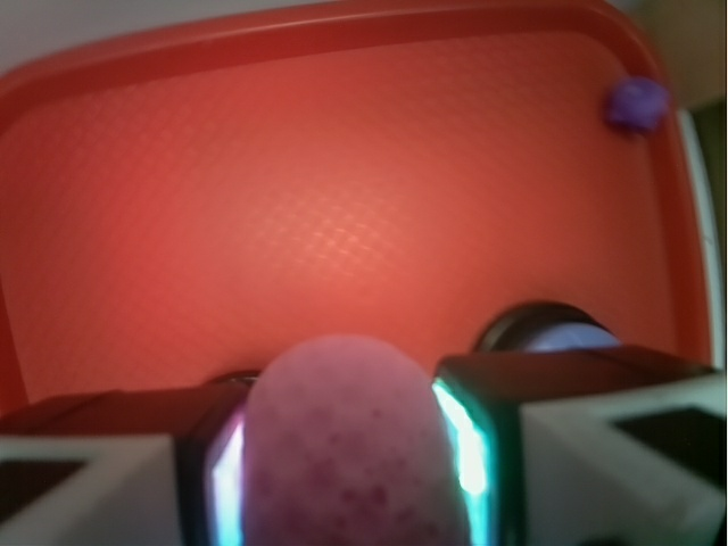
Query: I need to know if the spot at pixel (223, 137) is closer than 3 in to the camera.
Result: Nope
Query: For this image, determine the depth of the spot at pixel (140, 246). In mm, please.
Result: 184 mm
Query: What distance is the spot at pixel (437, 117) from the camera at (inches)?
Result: 7.7 in
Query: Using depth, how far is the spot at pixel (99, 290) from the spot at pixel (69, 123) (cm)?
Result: 8.6 cm
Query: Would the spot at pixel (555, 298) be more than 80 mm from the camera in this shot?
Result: Yep
